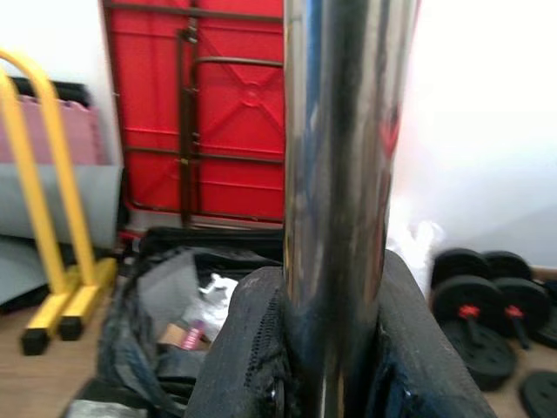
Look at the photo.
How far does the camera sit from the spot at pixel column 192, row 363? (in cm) The camera is 69.3 cm from the spot at pixel column 192, row 363.
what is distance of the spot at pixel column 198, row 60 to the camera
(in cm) It's roughly 100.0 cm from the lens.
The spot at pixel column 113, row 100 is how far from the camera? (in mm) Maybe 1087 mm.
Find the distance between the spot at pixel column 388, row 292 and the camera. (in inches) Estimated at 2.8 in.
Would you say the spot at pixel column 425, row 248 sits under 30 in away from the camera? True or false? false
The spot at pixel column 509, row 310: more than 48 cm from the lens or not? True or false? true
